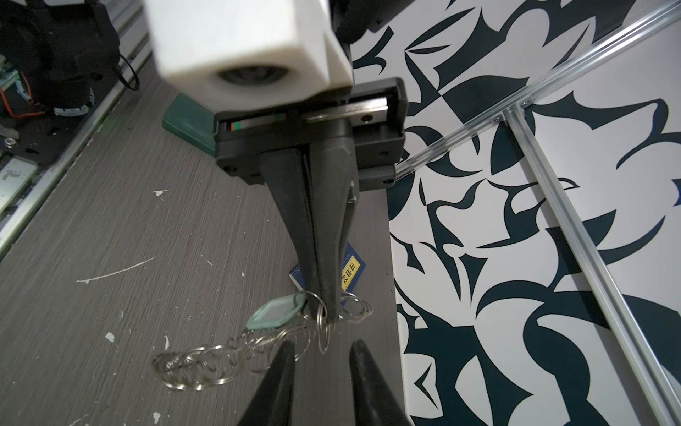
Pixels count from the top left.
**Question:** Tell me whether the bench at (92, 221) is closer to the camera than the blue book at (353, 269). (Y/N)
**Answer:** Y

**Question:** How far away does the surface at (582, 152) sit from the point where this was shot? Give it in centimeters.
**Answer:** That's 50 centimeters.

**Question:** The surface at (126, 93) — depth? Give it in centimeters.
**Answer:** It's 39 centimeters away.

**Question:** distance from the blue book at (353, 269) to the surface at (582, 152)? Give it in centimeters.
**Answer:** Close to 54 centimeters.

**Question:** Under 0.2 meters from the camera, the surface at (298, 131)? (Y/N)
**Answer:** Y

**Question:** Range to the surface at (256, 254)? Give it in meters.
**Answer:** Estimated at 0.44 meters.

